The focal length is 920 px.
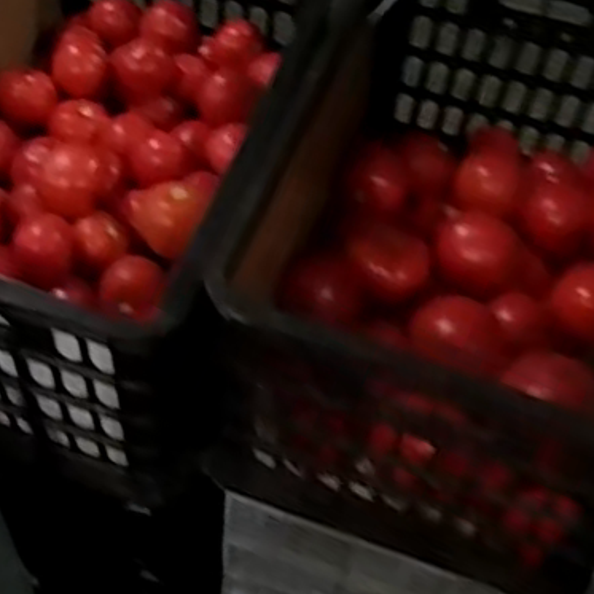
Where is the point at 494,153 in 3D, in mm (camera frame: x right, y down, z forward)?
(191, -140, 905)

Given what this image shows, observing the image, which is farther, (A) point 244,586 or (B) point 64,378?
(A) point 244,586

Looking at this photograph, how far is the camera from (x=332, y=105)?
0.77 m

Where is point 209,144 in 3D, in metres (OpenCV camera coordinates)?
(-0.079, -0.138, 0.823)

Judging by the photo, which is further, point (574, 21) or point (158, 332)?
point (574, 21)

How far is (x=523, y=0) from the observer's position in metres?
0.89

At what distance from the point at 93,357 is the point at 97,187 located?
0.620ft

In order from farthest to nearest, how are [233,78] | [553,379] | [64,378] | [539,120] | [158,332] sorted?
[539,120] → [233,78] → [553,379] → [64,378] → [158,332]

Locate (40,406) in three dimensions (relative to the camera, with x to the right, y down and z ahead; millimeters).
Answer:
(-202, 86, 718)

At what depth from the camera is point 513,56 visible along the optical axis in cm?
93.3

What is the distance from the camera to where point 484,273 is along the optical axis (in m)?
0.85

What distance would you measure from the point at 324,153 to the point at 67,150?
0.22 metres

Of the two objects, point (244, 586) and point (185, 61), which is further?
point (244, 586)

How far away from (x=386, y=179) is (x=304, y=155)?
15.6 centimetres

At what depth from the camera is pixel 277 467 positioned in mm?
766

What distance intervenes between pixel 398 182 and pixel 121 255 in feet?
0.92

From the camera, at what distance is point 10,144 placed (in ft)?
2.78

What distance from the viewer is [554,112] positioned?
962 millimetres

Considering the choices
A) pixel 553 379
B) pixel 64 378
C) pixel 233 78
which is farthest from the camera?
pixel 233 78

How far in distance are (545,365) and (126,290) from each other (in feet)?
1.11

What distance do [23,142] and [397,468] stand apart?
458mm

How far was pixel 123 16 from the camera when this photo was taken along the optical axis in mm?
942

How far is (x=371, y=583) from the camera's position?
91.4 centimetres
